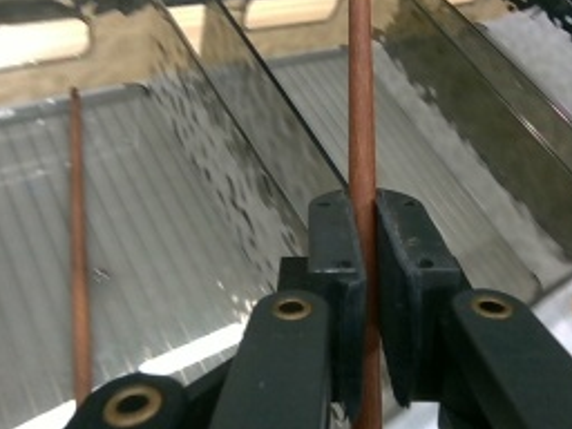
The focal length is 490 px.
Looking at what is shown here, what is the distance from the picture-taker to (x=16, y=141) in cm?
29.2

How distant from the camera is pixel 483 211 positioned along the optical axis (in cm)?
35.3

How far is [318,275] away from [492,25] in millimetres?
512

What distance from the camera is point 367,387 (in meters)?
0.086

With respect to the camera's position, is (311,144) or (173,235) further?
(173,235)

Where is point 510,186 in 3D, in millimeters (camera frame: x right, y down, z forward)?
(156, -19, 326)

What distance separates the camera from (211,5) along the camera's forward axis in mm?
296

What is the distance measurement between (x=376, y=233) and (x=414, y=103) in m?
0.311

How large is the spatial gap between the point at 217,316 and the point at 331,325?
201 millimetres

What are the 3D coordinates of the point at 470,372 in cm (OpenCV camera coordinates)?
(2.4, 2.0, 6.1)

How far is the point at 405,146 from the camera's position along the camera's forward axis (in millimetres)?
370

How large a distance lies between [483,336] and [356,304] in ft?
0.067

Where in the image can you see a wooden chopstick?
[360,97]

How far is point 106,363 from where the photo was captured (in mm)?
238

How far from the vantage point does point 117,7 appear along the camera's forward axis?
279 mm

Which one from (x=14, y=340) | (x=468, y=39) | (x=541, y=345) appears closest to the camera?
(x=541, y=345)

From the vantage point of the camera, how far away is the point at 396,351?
0.268ft

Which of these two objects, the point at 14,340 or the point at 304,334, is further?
the point at 14,340
